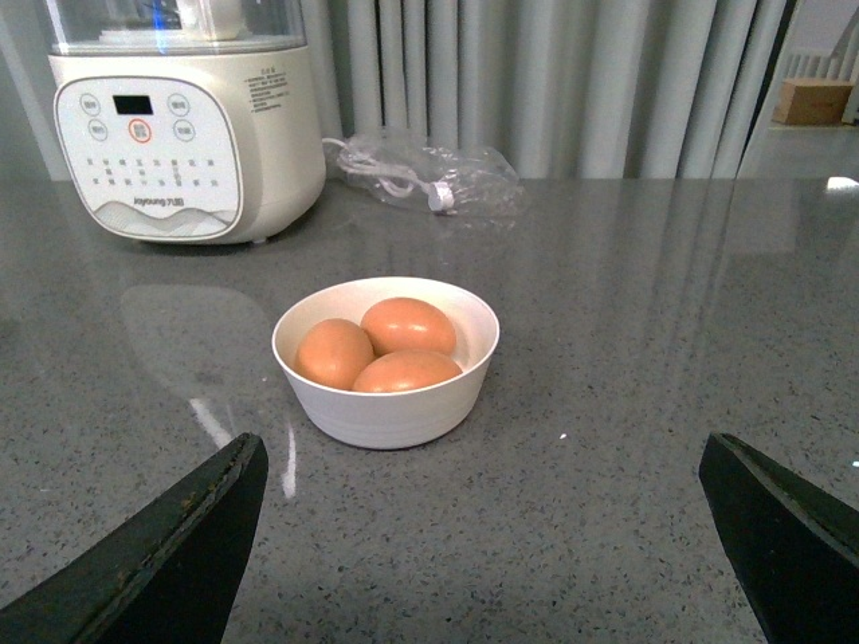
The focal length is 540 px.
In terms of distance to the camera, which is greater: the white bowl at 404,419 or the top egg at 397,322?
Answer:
top egg
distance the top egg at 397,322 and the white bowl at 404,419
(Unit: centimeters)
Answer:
7.1
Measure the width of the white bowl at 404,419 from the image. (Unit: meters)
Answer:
0.105
